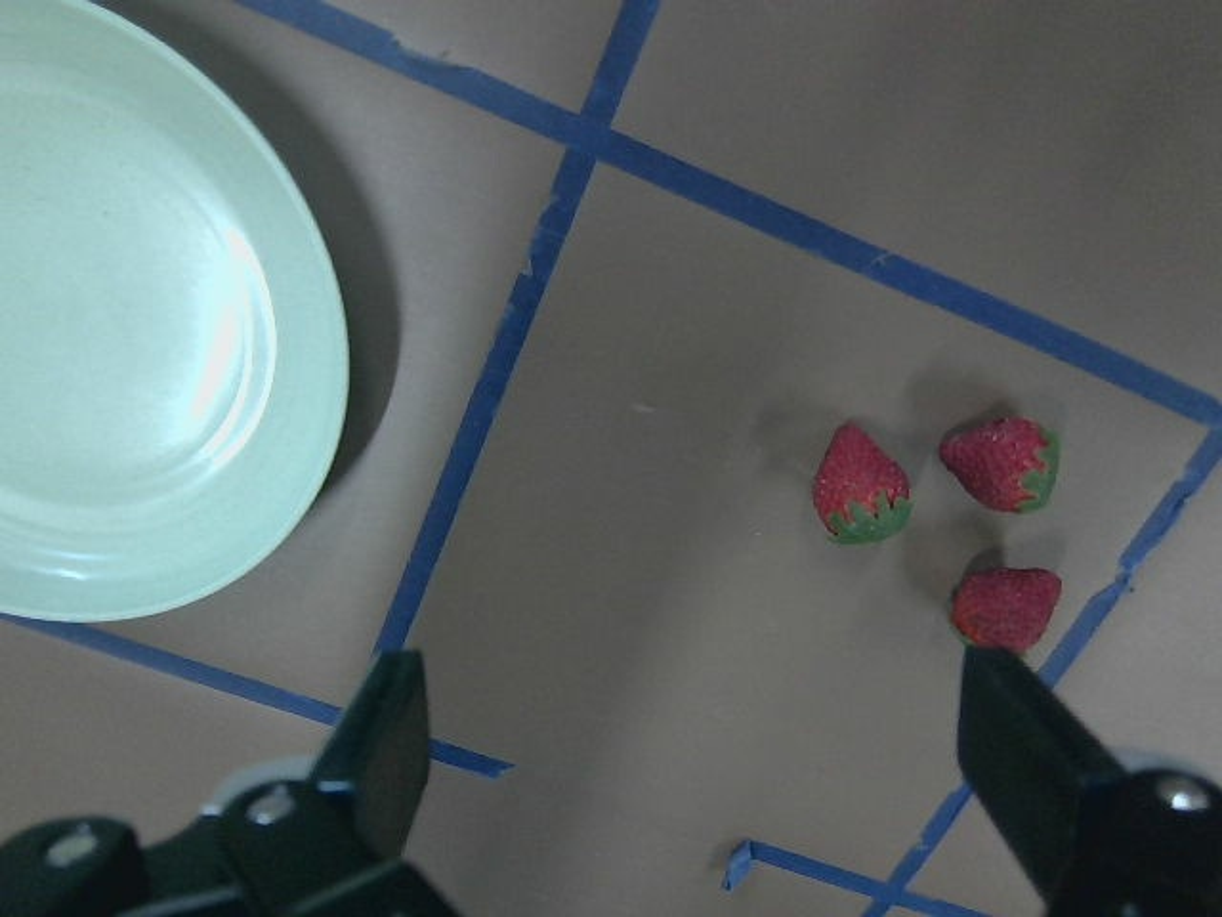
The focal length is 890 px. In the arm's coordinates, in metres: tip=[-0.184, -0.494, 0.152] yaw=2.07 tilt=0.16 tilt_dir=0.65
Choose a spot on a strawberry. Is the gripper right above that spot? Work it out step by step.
Strawberry: pixel (863, 505)
Spot straight below the gripper: (657, 409)
Gap right in the image ≈ 0.064 m
Gap up in the image ≈ -0.025 m
Image right, in the arm's axes = (cos(yaw), sin(yaw)) = (cos(2.07), sin(2.07)) = (-0.479, 0.878)
Image up, in the arm's axes = (-sin(yaw), cos(yaw)) = (-0.878, -0.479)
Move = gap right · image right + gap up · image up = 0.064 · (-0.479, 0.878) + (-0.025) · (-0.878, -0.479) = (-0.009, 0.068) m
New position = tip + move = (-0.184, -0.494) + (-0.009, 0.068) = (-0.193, -0.426) m
Distance to move = √((-0.009)² + 0.068²) = 0.069 m
Lined up (within 0.02 m)? 0.069 ≥ 0.02, so no
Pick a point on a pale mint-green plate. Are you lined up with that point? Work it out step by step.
Pale mint-green plate: pixel (176, 342)
Spot straight below the gripper: (657, 409)
Gap right in the image ≈ -0.156 m
Gap up in the image ≈ 0.028 m
Image right, in the arm's axes = (cos(yaw), sin(yaw)) = (cos(2.07), sin(2.07)) = (-0.479, 0.878)
Image up, in the arm's axes = (-sin(yaw), cos(yaw)) = (-0.878, -0.479)
Move = gap right · image right + gap up · image up = -0.156 · (-0.479, 0.878) + 0.028 · (-0.878, -0.479) = (0.050, -0.150) m
New position = tip + move = (-0.184, -0.494) + (0.050, -0.150) = (-0.134, -0.644) m
Distance to move = √(0.050² + (-0.150)²) = 0.158 m
Lined up (within 0.02 m)? 0.158 ≥ 0.02, so no
